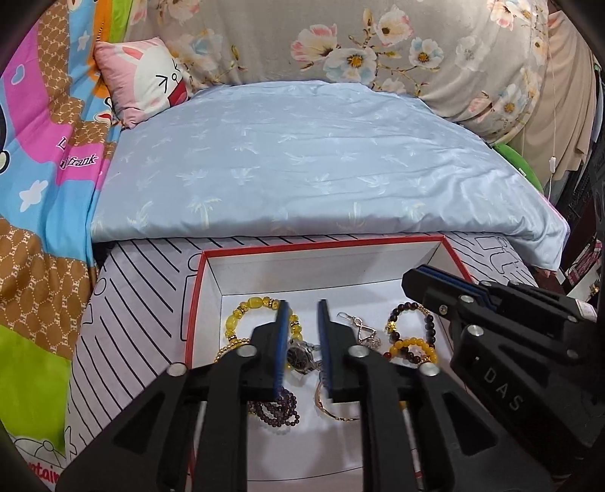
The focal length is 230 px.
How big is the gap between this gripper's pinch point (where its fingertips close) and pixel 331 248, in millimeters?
75

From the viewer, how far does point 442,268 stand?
209mm

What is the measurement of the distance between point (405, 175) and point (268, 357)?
35.4 cm

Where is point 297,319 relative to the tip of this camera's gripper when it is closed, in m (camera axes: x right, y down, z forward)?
(-0.005, 0.032, 0.072)

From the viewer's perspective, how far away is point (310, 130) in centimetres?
44.7

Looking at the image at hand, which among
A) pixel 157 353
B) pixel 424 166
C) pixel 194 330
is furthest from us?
pixel 424 166

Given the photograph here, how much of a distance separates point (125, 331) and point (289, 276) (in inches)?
7.15

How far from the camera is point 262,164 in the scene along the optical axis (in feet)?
1.081

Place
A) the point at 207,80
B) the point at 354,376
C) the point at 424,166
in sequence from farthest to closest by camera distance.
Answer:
the point at 207,80 > the point at 424,166 > the point at 354,376

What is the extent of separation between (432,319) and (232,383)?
0.704 feet

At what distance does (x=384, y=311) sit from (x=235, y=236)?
0.188 m

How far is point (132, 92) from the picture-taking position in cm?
43.9

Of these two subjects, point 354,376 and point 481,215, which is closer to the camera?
point 354,376

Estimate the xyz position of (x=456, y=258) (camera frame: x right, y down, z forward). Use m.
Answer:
(0.147, 0.012, 0.188)

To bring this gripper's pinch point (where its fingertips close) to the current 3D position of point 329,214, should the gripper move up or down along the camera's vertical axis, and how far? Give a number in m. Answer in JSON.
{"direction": "up", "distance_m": 0.071}

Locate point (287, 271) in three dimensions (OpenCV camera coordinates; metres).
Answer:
(-0.013, 0.023, 0.205)

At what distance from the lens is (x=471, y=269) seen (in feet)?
0.842

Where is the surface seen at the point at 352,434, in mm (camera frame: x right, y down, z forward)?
(39, 148, 135)

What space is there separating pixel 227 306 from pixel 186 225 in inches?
4.19

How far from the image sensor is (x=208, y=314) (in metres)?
0.171

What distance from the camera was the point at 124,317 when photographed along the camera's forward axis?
0.603 feet

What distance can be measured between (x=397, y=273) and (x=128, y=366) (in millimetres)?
291

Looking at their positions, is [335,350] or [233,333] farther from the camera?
[233,333]

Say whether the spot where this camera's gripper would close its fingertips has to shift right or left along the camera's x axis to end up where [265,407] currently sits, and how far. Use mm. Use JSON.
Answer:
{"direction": "left", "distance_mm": 28}

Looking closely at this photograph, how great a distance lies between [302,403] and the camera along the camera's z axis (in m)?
0.154

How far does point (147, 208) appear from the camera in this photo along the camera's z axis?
247 millimetres

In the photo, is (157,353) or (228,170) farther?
(228,170)
